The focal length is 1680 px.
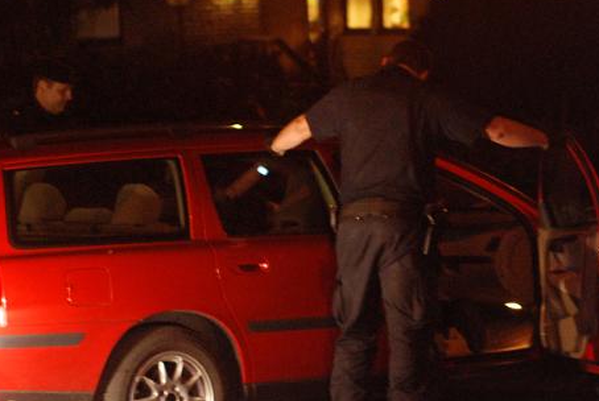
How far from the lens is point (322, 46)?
28.9m

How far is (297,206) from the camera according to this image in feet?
28.2

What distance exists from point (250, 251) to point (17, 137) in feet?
4.15

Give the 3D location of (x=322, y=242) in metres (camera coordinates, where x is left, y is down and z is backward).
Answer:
(-0.12, 0.21, -8.45)

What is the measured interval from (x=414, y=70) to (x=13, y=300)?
2.18 meters

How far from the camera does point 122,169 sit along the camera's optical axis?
332 inches

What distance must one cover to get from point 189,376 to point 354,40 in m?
22.6

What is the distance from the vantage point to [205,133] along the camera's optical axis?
8551mm

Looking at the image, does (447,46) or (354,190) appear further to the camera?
(447,46)

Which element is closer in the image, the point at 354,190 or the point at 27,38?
the point at 354,190

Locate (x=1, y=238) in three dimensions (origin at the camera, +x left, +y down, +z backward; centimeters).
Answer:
(140, 18, -798)

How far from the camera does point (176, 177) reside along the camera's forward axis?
839cm

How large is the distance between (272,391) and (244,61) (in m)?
16.2

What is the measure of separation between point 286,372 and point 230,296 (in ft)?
1.59

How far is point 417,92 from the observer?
26.0ft

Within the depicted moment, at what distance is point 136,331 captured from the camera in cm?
808

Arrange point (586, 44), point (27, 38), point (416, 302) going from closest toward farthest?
1. point (416, 302)
2. point (586, 44)
3. point (27, 38)

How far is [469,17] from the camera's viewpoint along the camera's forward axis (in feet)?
66.6

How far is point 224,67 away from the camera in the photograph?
23806 millimetres

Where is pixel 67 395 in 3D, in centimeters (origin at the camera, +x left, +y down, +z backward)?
(108, 91, -793)

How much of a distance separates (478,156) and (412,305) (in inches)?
280

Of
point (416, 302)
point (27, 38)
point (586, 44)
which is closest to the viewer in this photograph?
point (416, 302)

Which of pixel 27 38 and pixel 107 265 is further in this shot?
pixel 27 38
